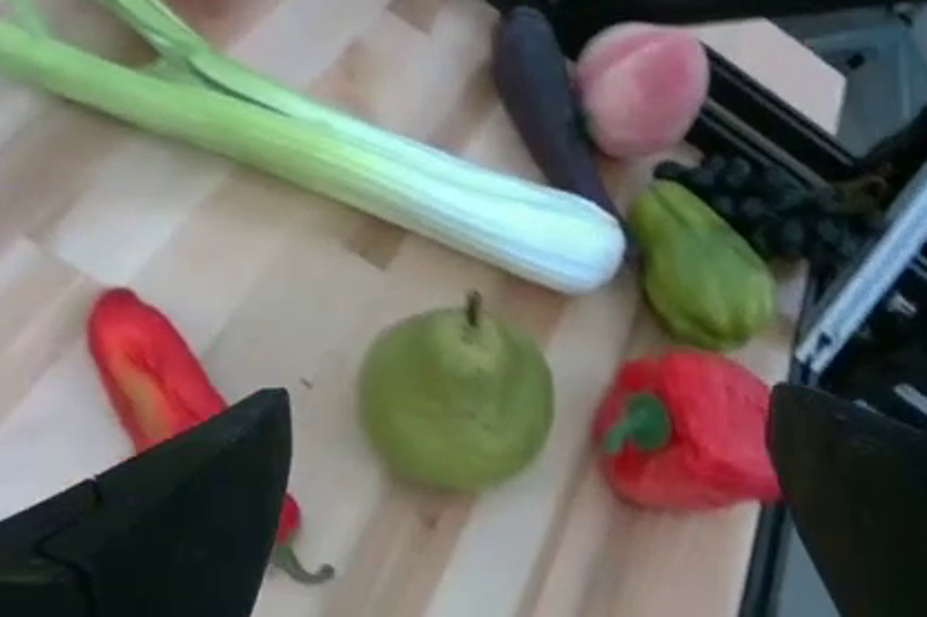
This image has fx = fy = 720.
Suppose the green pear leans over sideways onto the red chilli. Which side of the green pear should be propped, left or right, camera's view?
Left

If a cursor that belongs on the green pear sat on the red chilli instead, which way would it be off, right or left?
Left

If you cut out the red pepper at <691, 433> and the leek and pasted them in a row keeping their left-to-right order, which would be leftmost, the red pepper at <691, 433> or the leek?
The leek

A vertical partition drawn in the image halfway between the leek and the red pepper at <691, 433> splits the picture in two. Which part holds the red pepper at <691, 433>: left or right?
Right

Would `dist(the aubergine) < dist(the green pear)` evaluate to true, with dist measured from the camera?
No

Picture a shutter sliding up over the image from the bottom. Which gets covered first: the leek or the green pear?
The green pear

